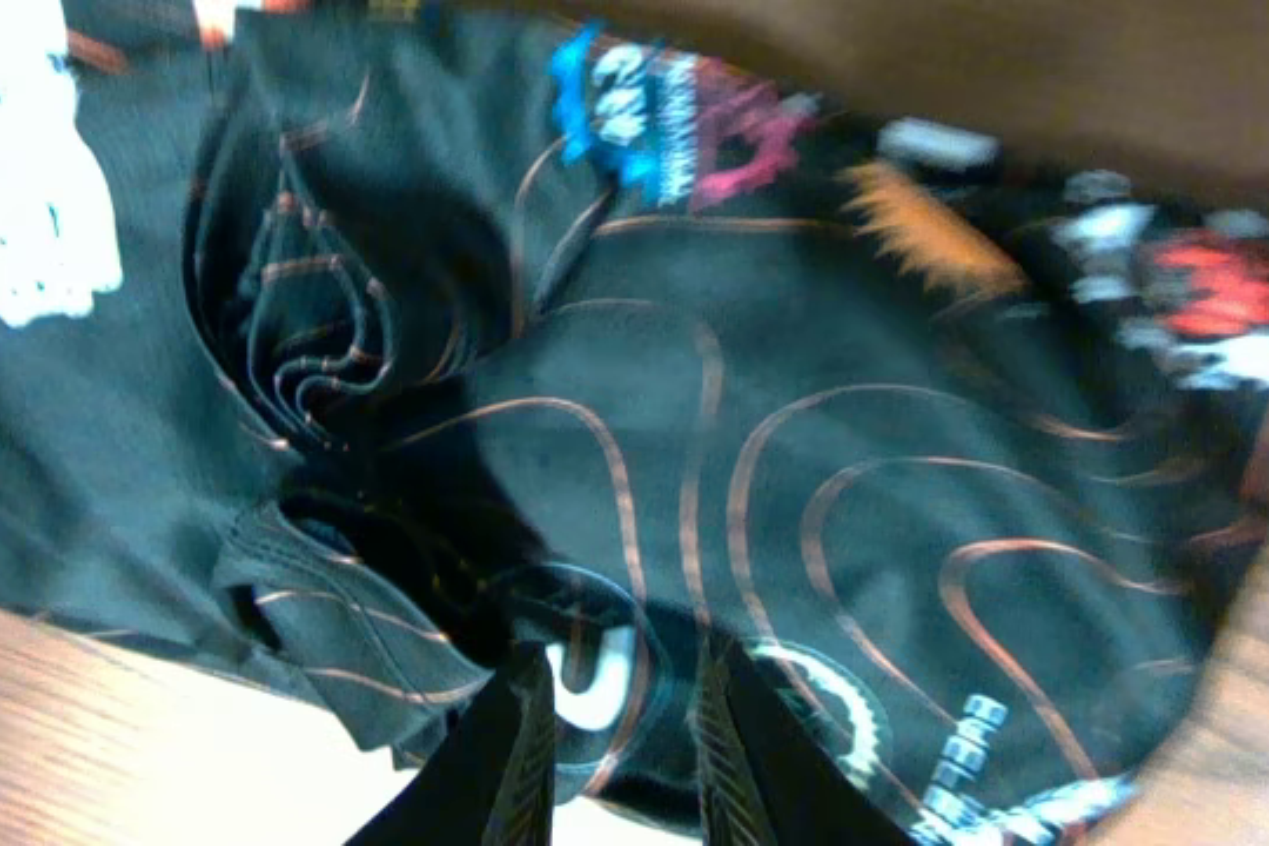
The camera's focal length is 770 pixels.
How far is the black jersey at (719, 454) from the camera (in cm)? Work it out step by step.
Real size ≈ 23.6 cm
Opposite edges: (123, 285), (1229, 599)
Apparent size = √((1229 - 123)² + (599 - 285)²) = 1150 px
Distance from the camera = focal length · real size / apparent size = 770 · 23.6 / 1150 = 15.8 cm
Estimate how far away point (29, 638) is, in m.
0.214
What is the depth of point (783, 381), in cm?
14.3
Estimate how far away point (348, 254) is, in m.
0.141
